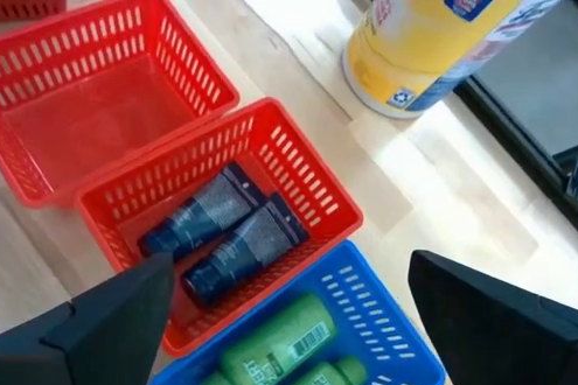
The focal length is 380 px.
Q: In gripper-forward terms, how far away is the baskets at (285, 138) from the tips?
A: 18.5 centimetres
